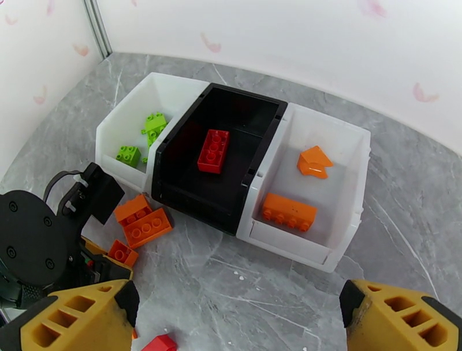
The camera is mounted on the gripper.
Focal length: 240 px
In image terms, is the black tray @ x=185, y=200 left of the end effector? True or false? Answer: True
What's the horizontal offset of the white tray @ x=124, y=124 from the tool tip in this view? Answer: Looks like 183 millimeters to the left.
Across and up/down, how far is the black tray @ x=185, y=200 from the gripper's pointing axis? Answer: It's 65 millimeters to the left and 71 millimeters down in the gripper's frame.
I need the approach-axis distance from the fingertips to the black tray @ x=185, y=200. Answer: Around 183 millimeters forward.
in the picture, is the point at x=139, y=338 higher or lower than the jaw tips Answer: The point at x=139, y=338 is lower in the picture.
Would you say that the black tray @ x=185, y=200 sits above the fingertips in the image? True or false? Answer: True.
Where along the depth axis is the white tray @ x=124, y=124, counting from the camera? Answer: The white tray @ x=124, y=124 sits about 351 millimeters away.
